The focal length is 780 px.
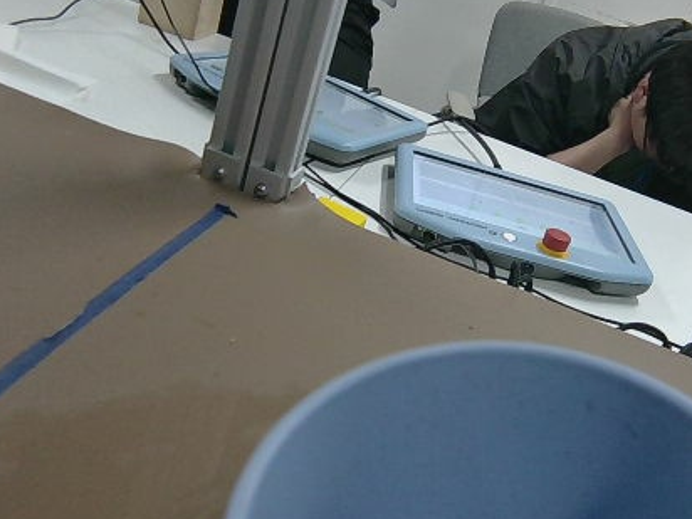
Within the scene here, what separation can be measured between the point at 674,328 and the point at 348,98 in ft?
1.74

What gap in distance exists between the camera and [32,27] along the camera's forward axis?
106.5 centimetres

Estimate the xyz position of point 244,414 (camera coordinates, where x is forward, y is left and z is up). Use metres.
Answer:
(0.372, 0.047, -0.072)

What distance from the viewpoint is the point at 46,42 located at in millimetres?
1028

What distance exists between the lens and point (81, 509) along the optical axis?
11.98 inches

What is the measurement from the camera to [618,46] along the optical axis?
4.447 ft

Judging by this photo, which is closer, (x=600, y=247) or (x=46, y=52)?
(x=600, y=247)

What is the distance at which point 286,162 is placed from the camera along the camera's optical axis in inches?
21.41

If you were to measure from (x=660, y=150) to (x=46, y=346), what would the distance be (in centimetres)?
110.9

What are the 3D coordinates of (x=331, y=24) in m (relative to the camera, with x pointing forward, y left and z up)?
(0.500, 0.009, 0.152)

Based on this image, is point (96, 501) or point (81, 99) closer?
point (96, 501)

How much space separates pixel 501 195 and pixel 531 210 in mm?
42

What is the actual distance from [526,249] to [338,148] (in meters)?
0.26

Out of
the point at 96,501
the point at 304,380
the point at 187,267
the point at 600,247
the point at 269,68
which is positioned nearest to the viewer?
the point at 96,501

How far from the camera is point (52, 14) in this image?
1141 millimetres

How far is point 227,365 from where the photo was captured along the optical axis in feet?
1.31

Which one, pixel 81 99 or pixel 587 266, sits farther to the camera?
pixel 81 99

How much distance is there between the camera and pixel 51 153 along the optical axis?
0.54 meters

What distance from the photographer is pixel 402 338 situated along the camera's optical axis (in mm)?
462

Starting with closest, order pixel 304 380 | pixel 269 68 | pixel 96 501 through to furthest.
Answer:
pixel 96 501 → pixel 304 380 → pixel 269 68

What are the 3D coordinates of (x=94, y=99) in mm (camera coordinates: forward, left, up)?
(916, 287, 184)

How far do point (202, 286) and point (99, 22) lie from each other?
2.785 feet

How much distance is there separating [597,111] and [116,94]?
83.5cm
